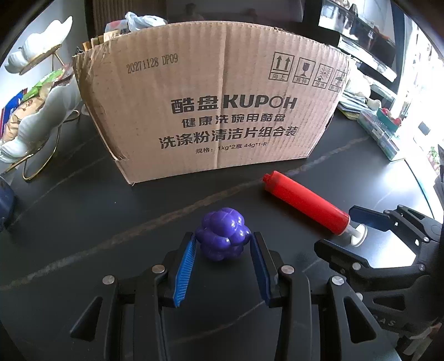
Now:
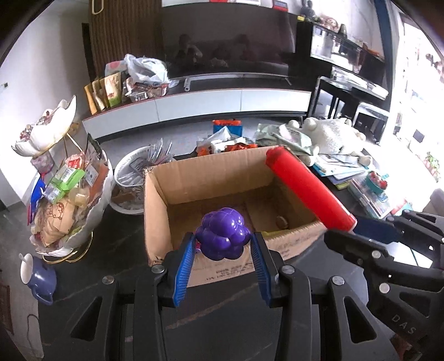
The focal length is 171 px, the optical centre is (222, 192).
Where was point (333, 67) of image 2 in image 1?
[342, 37]
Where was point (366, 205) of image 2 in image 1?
[380, 137]
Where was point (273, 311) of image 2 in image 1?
[275, 234]
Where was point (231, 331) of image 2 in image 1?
[196, 263]
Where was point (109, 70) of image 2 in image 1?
[109, 29]
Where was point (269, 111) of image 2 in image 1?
hidden
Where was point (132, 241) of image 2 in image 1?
[93, 141]
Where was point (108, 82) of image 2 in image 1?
[107, 37]
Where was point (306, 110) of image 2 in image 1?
hidden
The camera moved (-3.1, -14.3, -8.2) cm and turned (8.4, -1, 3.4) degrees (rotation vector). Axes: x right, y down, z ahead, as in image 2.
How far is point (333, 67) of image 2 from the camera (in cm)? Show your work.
Same point in image 1: (342, 37)
Lens distortion: too large to triangulate
Depth by eye: about 85.7 cm
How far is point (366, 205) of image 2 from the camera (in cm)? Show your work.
Same point in image 1: (380, 137)
Lens distortion: too large to triangulate
Depth by eye: about 34.4 cm
